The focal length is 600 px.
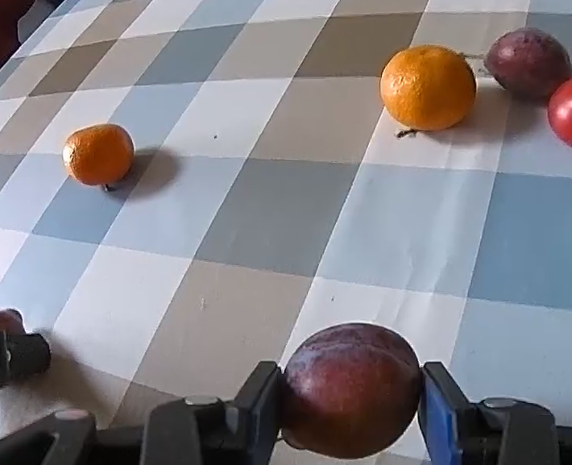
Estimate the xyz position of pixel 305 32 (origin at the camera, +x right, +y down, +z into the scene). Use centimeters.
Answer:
(1.1, -12.8, 37.3)

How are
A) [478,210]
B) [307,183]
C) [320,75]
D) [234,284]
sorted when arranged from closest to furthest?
[478,210] → [234,284] → [307,183] → [320,75]

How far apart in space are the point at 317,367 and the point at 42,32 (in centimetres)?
55.3

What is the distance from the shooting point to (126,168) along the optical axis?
0.331m

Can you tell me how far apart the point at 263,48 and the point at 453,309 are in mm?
232

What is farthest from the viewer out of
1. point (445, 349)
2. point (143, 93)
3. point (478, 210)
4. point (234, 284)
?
point (143, 93)

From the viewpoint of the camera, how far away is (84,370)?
0.264 metres

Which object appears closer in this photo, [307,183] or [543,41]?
[543,41]

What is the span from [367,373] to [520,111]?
0.629 ft

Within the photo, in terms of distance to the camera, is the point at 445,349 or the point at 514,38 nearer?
the point at 445,349

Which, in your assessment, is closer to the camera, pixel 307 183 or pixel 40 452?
pixel 40 452

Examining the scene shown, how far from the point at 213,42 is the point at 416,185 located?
0.216m

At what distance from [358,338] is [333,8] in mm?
304

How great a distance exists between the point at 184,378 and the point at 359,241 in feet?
0.308

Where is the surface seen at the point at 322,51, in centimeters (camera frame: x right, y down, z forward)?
(2.1, -11.0, 35.3)

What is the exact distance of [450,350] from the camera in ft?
0.687

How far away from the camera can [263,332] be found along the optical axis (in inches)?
9.56

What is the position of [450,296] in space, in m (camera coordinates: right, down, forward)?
(0.062, 0.025, 0.222)

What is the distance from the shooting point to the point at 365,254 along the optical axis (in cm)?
24.9

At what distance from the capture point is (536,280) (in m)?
0.213

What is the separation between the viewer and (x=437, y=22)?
1.099 feet

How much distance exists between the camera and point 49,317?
0.293m

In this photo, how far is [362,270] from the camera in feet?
0.803
